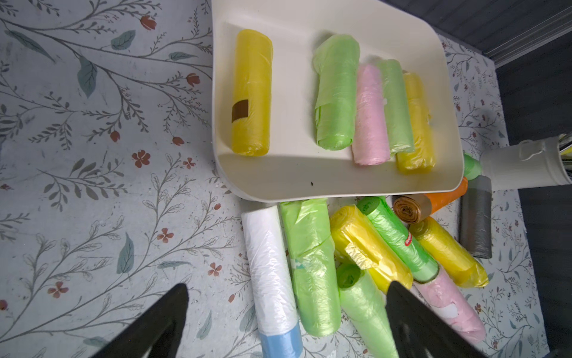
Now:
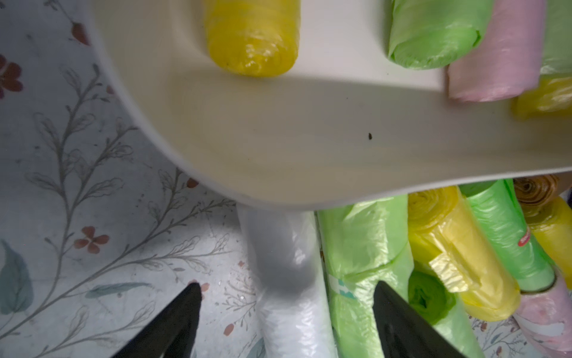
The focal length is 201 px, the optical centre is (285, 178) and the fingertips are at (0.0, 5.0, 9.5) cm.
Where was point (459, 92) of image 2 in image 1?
[357, 160]
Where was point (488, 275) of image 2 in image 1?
[383, 259]
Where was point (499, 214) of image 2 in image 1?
[386, 225]
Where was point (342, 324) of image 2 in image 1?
[298, 287]
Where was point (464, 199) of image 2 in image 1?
[364, 215]
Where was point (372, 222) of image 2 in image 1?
[308, 223]
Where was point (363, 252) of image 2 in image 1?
[306, 240]
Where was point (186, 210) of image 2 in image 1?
[212, 221]
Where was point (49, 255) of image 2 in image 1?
[144, 242]
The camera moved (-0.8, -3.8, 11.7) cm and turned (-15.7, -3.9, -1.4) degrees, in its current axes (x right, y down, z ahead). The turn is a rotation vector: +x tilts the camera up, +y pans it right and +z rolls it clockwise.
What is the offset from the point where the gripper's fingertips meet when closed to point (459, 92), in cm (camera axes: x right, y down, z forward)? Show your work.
Same point in image 1: (357, 160)
Lens distortion: small
With the camera's turn undone = (357, 160) rotated by (15.7, 3.9, 1.4) degrees = (379, 102)
Parallax in x = 379 - 459 = -80 px
Pixels from centre = 379 - 285 = 94 px
Depth = (focal length × move right - pixels from centre × move ahead) / parallax = (201 × (-0.8) - 94 × 11.7) / (-80) = (-160.8 - 1099.8) / (-80) = -1260.6 / (-80) = 15.8 cm
Right of the camera ≈ 13.8 cm
Down from the camera ≈ -6.4 cm
From the fingertips = (right, down, depth) - fingertips = (13.8, -6.4, 15.8) - (0.0, 5.0, 9.5) = (13.8, -11.4, 6.3) cm
If I closed now, would that point be between the fingertips? no
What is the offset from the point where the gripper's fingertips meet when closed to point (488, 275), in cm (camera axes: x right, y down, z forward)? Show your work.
Same point in image 1: (383, 259)
Lens distortion: small
With the camera's turn undone = (383, 259) rotated by (15.7, 3.9, 1.4) degrees = (392, 204)
Parallax in x = 392 - 488 = -96 px
Pixels from centre = 392 - 285 = 107 px
Depth = (focal length × move right - pixels from centre × move ahead) / parallax = (201 × (-0.8) - 107 × 11.7) / (-96) = (-160.8 - 1251.9) / (-96) = -1412.7 / (-96) = 14.7 cm
Right of the camera ≈ 14.9 cm
Down from the camera ≈ 6.6 cm
From the fingertips = (right, down, depth) - fingertips = (14.9, 6.6, 14.7) - (0.0, 5.0, 9.5) = (14.9, 1.6, 5.2) cm
If I closed now, would that point be between the fingertips? no
